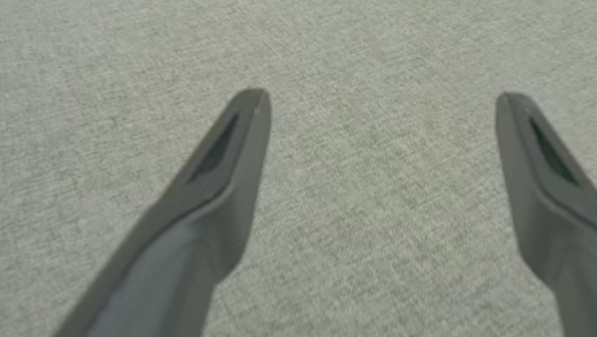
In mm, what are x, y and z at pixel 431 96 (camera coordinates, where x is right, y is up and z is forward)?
(48, 26, 200)

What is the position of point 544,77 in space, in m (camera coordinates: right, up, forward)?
(0.096, 0.035, 0.209)

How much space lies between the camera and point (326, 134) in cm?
18.4

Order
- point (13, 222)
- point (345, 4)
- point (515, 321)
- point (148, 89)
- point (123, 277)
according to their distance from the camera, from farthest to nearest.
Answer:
point (345, 4) > point (148, 89) > point (13, 222) > point (515, 321) > point (123, 277)

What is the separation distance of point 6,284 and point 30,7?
159 millimetres

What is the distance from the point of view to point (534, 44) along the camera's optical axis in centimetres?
22.7

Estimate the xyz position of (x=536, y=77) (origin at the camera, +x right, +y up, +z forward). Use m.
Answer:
(0.093, 0.035, 0.208)

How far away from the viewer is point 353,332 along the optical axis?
136 mm

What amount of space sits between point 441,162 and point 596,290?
0.349ft

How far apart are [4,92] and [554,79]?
0.200 m

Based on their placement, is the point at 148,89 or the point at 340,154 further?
the point at 148,89

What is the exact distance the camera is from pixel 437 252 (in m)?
0.152

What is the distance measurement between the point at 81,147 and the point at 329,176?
7.6 cm

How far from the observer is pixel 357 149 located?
0.588 feet

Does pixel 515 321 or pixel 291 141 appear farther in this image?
pixel 291 141

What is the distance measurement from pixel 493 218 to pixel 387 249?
33 mm

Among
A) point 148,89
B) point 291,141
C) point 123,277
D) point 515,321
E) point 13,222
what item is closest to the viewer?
point 123,277

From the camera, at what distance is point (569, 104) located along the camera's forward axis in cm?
19.7

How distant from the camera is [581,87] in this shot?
0.206 meters

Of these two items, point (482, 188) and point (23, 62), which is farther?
point (23, 62)

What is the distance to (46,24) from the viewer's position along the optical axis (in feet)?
0.798

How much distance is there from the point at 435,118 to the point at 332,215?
2.23 inches

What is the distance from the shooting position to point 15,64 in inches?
8.46
